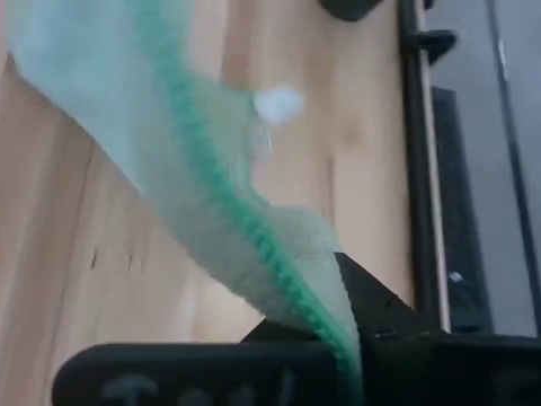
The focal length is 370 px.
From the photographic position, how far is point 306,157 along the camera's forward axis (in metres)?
0.38

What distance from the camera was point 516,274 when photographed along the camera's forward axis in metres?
1.57

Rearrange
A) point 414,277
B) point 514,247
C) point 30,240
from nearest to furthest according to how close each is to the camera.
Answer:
point 30,240, point 414,277, point 514,247

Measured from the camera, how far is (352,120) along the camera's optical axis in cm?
41.4

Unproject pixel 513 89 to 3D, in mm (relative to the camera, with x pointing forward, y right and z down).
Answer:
(1938, 1344, -626)

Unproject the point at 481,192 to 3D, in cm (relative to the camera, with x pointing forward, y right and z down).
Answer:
(163.2, 97.9, -4.9)

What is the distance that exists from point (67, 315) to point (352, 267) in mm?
262

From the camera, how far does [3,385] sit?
25.5 centimetres

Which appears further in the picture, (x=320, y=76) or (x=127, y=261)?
(x=320, y=76)

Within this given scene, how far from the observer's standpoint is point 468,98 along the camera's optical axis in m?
1.78

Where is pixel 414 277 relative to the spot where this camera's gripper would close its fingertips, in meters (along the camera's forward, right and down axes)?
(0.276, 0.139, 0.062)

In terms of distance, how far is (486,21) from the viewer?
79.74 inches

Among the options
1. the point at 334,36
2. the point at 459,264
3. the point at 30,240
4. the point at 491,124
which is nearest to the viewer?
the point at 30,240

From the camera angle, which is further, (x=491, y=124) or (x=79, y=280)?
(x=491, y=124)

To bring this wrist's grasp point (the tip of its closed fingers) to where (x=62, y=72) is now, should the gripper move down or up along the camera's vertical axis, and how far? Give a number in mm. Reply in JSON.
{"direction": "up", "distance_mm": 126}

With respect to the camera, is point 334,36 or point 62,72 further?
point 334,36

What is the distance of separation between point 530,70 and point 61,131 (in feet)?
8.29

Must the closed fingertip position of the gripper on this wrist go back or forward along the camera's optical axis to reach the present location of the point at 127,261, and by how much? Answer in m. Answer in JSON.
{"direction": "forward", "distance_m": 0.193}

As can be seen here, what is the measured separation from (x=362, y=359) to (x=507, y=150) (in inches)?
82.79

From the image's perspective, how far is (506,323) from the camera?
4.862 feet

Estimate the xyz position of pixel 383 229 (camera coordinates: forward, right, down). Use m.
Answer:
(0.388, 0.123, 0.029)

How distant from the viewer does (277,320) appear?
0.07 m

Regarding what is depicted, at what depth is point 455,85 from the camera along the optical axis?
1.78 m

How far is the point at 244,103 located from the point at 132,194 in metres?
0.14

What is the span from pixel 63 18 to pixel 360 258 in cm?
33.5

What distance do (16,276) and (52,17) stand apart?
0.20 m

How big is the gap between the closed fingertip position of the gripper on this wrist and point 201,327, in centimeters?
22.6
